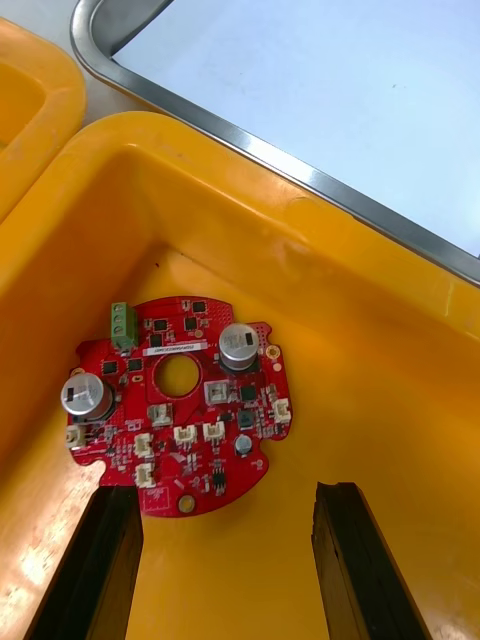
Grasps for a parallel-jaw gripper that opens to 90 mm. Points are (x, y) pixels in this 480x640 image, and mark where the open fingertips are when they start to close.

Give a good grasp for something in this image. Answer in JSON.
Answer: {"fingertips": [[196, 398], [203, 473]]}

